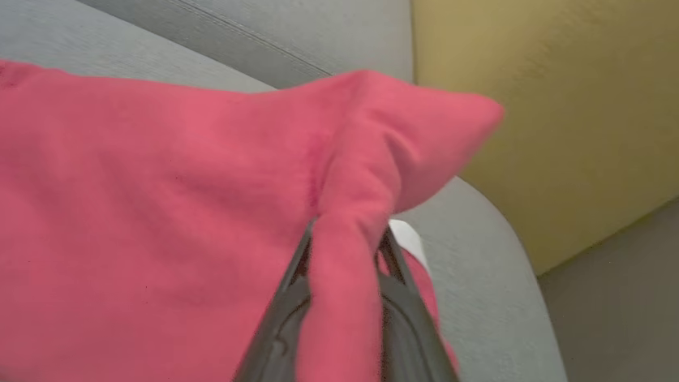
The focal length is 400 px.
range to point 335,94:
12.0 centimeters
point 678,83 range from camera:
36.2 centimeters
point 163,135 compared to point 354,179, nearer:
point 354,179
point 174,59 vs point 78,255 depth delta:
18.1 centimeters
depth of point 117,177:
12.6 centimeters
